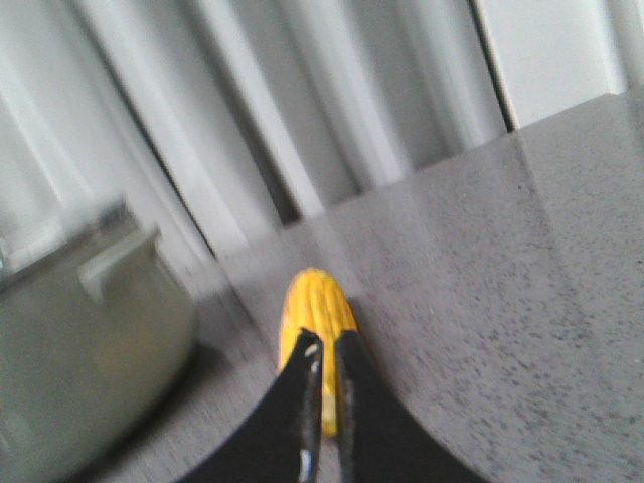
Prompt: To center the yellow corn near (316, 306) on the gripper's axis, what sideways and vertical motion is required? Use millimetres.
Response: 4 left; 81 down

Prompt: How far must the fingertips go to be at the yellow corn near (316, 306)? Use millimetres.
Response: 191

